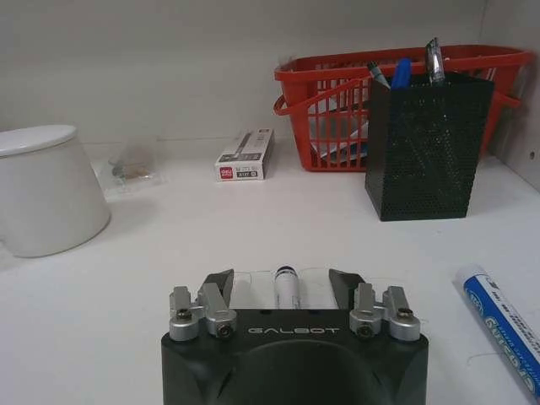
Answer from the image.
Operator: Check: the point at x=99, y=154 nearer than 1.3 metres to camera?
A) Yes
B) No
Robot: A
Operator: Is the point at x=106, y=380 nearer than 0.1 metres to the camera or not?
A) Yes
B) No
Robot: B
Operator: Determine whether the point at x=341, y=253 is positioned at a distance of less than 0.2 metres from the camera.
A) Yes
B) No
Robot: B
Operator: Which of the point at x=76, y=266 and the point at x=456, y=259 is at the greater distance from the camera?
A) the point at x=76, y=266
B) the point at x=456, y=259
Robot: A
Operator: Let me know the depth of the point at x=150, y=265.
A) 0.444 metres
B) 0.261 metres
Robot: B
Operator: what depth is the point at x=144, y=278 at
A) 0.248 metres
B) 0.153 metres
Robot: A
